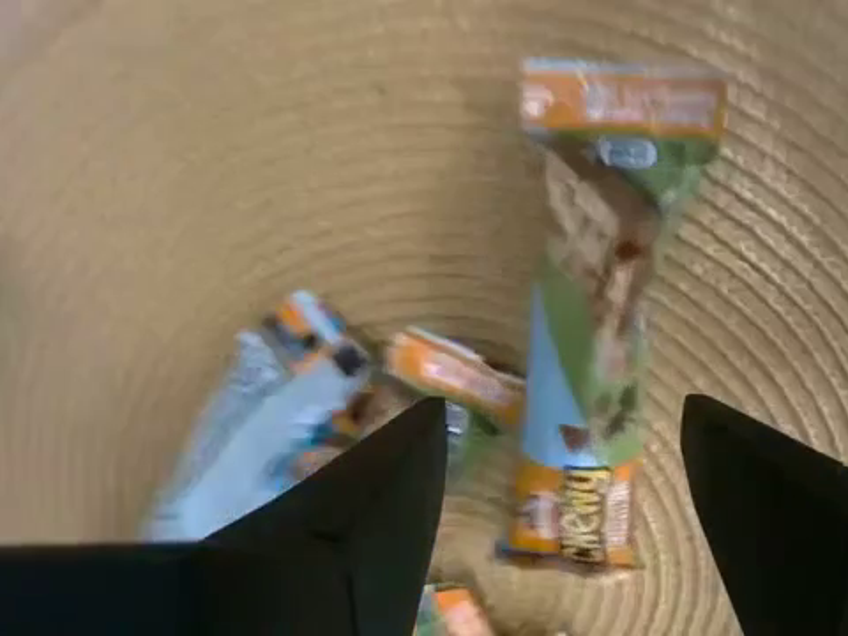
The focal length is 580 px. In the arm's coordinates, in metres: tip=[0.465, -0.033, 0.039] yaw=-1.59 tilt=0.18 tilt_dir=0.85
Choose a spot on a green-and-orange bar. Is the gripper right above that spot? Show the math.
Green-and-orange bar: at (590, 310)
Going straight down, the gripper lands at: (568, 367)
Gap right in the picture: about 0.005 m
Gap up in the picture: about 0.014 m
Picture right, in the arm's axes = (cos(yaw), sin(yaw)) = (cos(-1.59), sin(-1.59)) = (-0.019, -1.000)
Picture up, in the arm's axes = (-sin(yaw), cos(yaw)) = (1.000, -0.019)
Move = gap right * picture right + gap up * picture up = 0.005 * (-0.019, -1.000) + 0.014 * (1.000, -0.019) = (0.014, -0.005) m
New position = tip + move = (0.465, -0.033) + (0.014, -0.005) = (0.479, -0.038) m
Distance to move = sqrt(0.014^2 + (-0.005)^2) = 0.015 m
Lined up (within 0.02 m)? 0.015 < 0.02, so yes
